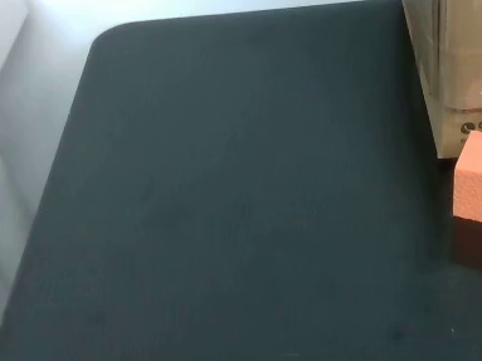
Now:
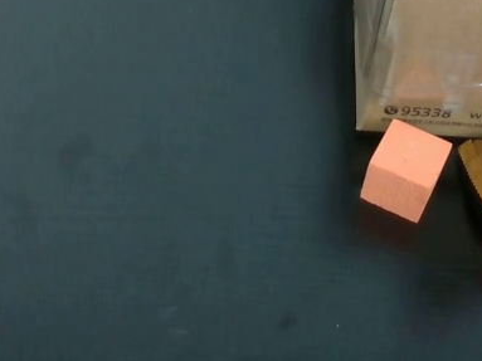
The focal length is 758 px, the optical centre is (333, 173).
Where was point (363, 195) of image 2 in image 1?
[455, 212]
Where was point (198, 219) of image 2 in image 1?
[295, 256]
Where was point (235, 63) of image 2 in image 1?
[312, 127]
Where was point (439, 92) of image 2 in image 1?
out of view
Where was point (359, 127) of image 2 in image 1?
[440, 155]
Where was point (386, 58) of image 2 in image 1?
[451, 67]
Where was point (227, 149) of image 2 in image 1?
[314, 194]
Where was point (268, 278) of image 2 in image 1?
[373, 296]
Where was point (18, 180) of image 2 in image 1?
[122, 248]
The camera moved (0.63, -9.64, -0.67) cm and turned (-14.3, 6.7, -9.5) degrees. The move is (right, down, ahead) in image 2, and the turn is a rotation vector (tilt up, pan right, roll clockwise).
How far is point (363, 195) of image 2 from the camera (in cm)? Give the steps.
Same point in image 1: (455, 212)
Lens distortion: small
Without the rotation = (455, 212) rotated by (14.3, -6.7, 9.5) degrees = (374, 35)
Shift in y = 35 - 195 = -160 px
Pixels from centre = 35 - 173 = -138 px
Depth = (focal length · move down - pixels from centre · move ahead) / shift = (758 · (-9.64) - (-138) · (-0.67)) / (-160) = (-7307.12 - 92.46) / (-160) = -7399.58 / (-160) = 46.2 cm
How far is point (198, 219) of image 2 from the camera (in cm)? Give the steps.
Same point in image 1: (295, 256)
Lens distortion: small
Without the rotation = (295, 256) rotated by (14.3, -6.7, 9.5) degrees = (207, 51)
Shift in y = 51 - 219 = -168 px
Pixels from centre = 51 - 173 = -122 px
Depth = (focal length · move down - pixels from centre · move ahead) / shift = (758 · (-9.64) - (-122) · (-0.67)) / (-168) = (-7307.12 - 81.74) / (-168) = -7388.86 / (-168) = 44.0 cm
